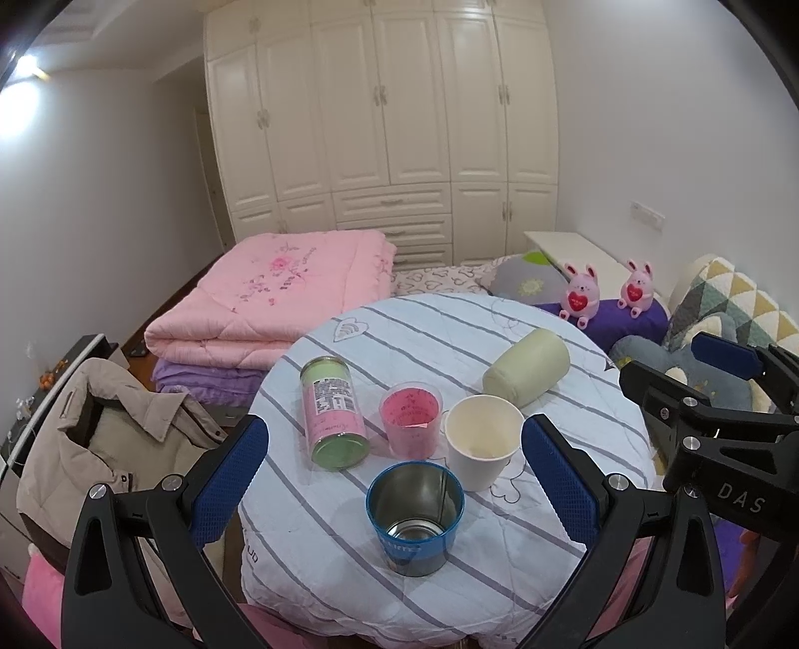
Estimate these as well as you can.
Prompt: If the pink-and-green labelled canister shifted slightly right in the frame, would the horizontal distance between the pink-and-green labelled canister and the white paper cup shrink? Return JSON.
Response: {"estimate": "yes"}

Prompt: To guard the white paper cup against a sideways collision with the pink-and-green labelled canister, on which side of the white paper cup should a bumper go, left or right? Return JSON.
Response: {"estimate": "left"}

